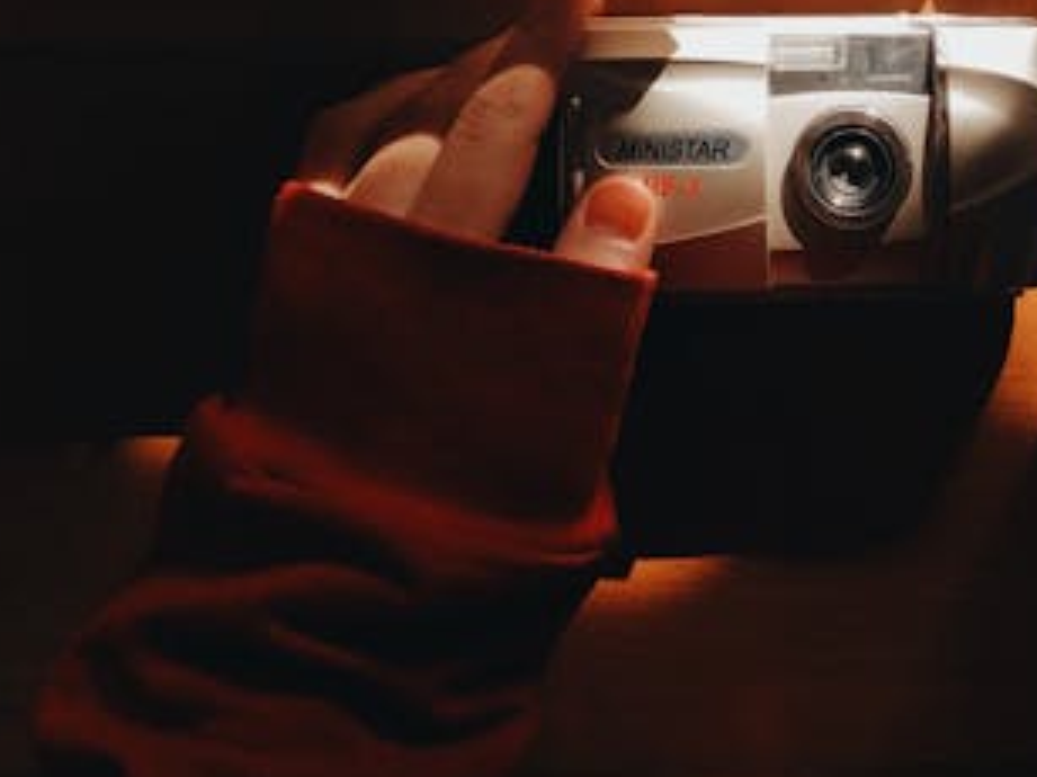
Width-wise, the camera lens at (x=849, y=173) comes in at 0.027m.
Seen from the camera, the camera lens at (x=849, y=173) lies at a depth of 0.571m.
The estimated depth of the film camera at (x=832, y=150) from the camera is 0.570m.
